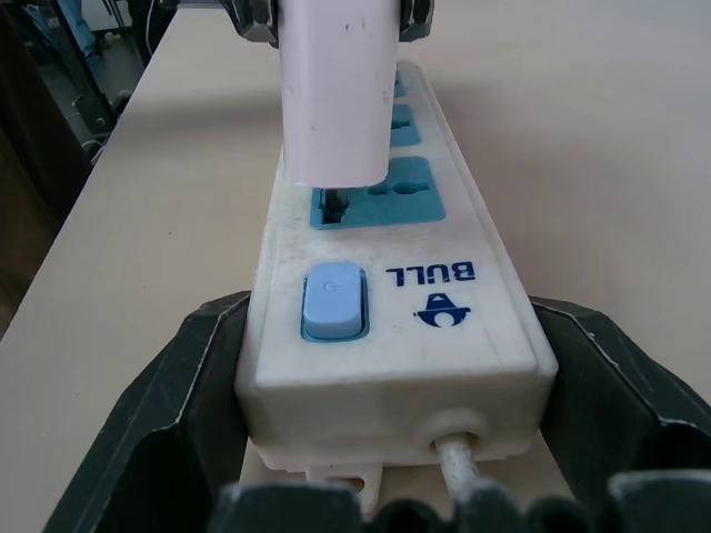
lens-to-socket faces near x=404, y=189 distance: 11.1 cm
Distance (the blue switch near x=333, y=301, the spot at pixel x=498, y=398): 3.2 cm
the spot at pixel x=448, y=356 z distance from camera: 7.2 cm
